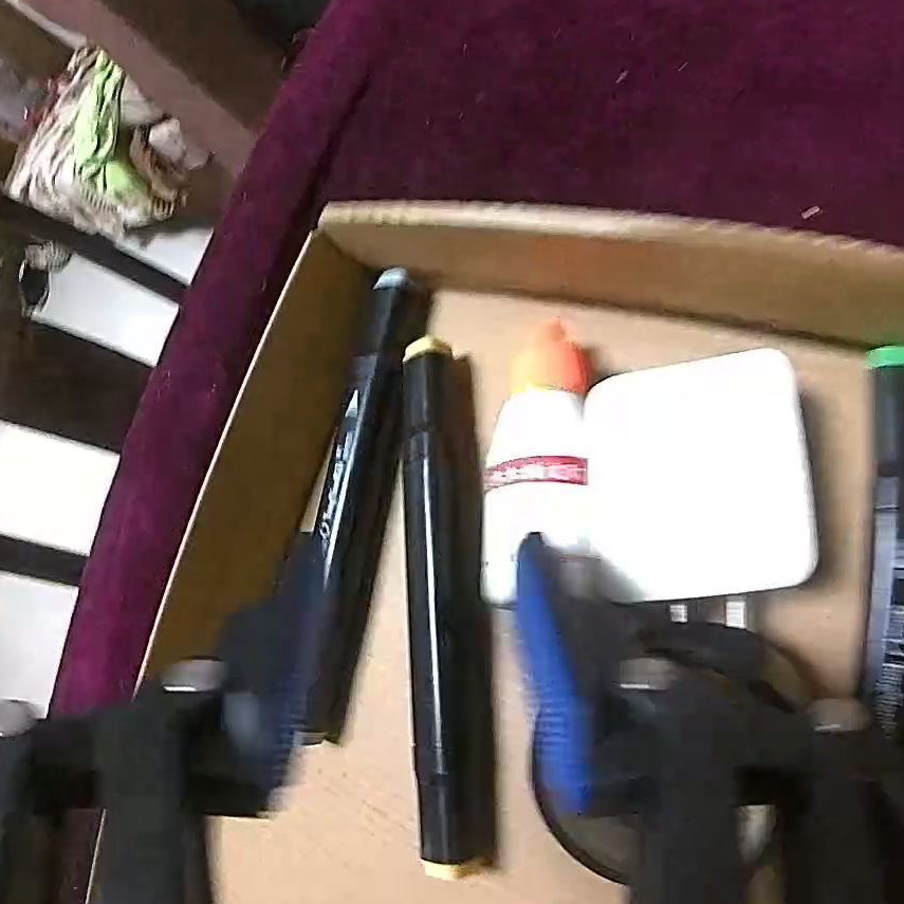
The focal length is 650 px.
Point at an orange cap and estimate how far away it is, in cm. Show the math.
Pixel: (551, 364)
Opposite edges: (518, 355), (583, 357)
Apparent span = √((583 - 518)² + (357 - 355)²) = 65 px
Actual span ≈ 1.6 cm
Distance from the camera = focal length · actual span / apparent span = 650 · 1.6 / 65 = 16.0 cm
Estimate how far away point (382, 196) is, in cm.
23.8
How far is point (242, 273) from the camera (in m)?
0.27
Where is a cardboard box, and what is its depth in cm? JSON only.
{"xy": [316, 865], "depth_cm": 15.5}
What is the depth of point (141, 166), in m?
1.40
